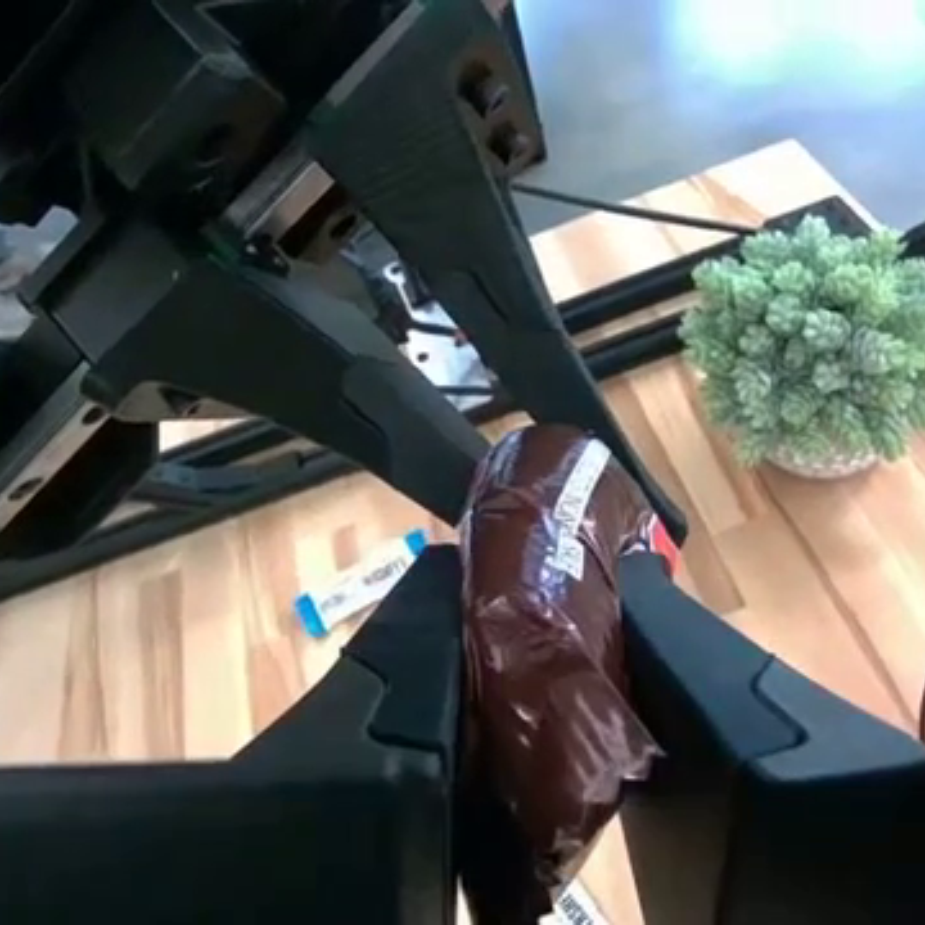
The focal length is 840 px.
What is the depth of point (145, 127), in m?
0.109
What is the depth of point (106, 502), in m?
0.176
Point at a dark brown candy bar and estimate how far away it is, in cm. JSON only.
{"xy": [558, 517], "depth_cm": 9.3}
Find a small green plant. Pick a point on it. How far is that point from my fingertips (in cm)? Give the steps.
Where the fingertips would meet: at (556, 599), depth ≈ 10.9 cm
Small green plant: at (826, 322), depth ≈ 42.2 cm
Forward = object depth - fingertip depth = 42.2 - 10.9 = 31.3 cm
Right of the fingertips ≈ 16.7 cm
Down from the fingertips ≈ -8.6 cm
Distance = √(forward² + right² + down²) = √(31.3² + 16.7² + (-8.6)²) = 36.5 cm
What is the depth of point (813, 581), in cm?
48.4
